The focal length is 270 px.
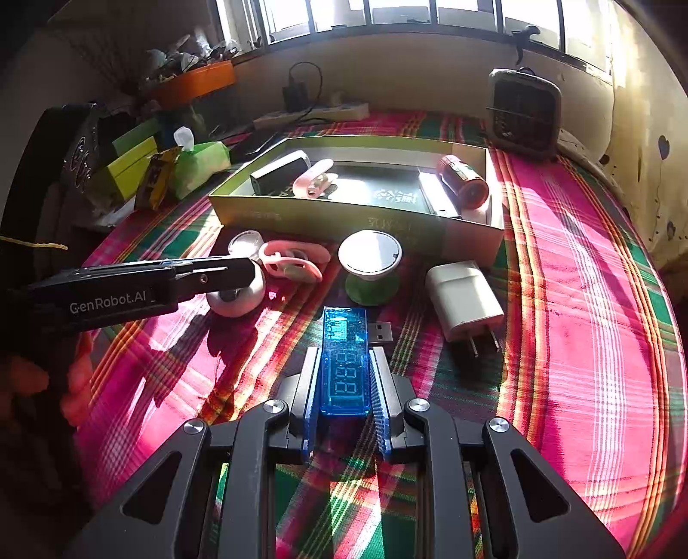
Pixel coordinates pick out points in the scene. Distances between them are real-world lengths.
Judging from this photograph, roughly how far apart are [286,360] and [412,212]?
11.3 centimetres

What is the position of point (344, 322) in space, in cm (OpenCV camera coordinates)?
(0.1, 1.6, 12.5)

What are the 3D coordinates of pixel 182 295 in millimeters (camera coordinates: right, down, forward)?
(-80, 3, 116)

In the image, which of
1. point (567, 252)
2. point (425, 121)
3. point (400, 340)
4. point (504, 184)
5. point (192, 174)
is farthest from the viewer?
point (425, 121)

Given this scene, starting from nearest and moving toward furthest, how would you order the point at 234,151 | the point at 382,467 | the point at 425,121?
the point at 382,467, the point at 234,151, the point at 425,121

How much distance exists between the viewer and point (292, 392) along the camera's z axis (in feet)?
0.288

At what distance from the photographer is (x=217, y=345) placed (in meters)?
0.150

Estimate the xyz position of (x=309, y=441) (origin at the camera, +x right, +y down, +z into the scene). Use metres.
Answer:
(-0.010, 0.046, 0.071)

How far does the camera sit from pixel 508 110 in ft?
0.849

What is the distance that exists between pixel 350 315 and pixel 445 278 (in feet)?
0.184

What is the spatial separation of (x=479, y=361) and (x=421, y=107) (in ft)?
1.840

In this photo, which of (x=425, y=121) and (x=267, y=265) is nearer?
(x=267, y=265)

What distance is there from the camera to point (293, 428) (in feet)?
0.239

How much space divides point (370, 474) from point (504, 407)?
0.235 ft

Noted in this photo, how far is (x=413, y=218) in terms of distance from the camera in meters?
0.155

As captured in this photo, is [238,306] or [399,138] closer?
[238,306]

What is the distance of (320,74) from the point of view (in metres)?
0.460

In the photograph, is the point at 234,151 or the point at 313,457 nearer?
the point at 313,457

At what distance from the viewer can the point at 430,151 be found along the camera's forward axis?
24.3 cm

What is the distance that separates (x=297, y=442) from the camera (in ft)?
0.222

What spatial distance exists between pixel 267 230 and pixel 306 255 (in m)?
0.065

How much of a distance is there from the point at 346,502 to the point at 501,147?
1.469 ft

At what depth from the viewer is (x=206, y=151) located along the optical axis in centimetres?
30.1
